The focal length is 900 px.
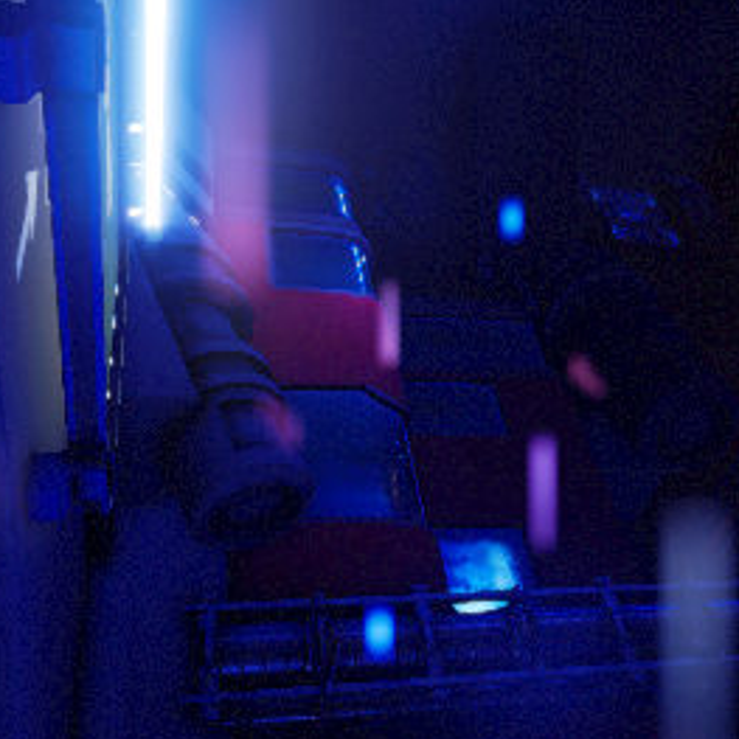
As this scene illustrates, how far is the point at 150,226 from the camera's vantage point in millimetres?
14849

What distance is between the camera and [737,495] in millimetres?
34736

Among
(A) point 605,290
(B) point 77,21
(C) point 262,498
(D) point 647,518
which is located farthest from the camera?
(D) point 647,518

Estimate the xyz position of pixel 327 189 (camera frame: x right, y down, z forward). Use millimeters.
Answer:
(-1574, -7561, 38564)

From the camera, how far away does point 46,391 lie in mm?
11448

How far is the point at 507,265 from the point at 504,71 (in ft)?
87.9

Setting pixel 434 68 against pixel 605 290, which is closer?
pixel 605 290

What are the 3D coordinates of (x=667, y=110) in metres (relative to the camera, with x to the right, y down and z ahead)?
(25.77, -22.09, 75.45)

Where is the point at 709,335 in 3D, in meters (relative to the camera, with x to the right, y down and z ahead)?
(28.40, -2.78, 72.15)

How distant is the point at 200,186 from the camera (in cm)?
3379

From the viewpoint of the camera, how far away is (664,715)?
31.4 m

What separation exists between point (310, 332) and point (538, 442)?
14120 mm

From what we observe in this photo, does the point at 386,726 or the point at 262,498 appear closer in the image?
the point at 262,498

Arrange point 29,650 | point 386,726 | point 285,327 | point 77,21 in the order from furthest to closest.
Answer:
1. point 285,327
2. point 386,726
3. point 29,650
4. point 77,21

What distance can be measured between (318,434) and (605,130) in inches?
2258

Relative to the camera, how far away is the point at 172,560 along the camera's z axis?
69.3 feet

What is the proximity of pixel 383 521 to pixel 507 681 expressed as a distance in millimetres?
6657

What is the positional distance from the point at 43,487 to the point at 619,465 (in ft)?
152

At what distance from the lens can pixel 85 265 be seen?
28.3 ft

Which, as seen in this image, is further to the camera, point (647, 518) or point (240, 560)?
point (647, 518)

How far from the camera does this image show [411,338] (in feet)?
146

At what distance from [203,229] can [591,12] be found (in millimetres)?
47940

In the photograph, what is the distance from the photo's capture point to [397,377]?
1217 inches
